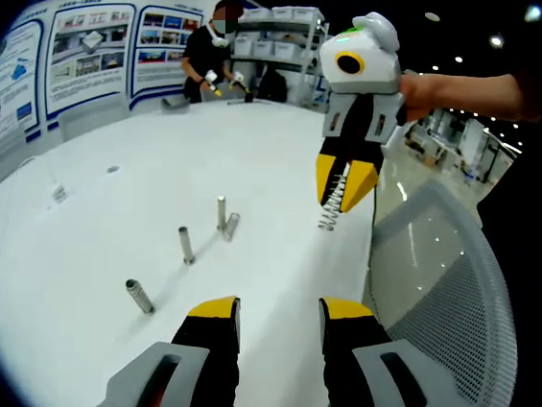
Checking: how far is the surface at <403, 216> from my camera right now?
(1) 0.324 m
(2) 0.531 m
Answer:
1
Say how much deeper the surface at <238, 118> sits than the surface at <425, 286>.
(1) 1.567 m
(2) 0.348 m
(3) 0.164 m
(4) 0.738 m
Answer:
4
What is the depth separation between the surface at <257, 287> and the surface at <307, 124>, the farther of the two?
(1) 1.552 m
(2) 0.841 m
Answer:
2
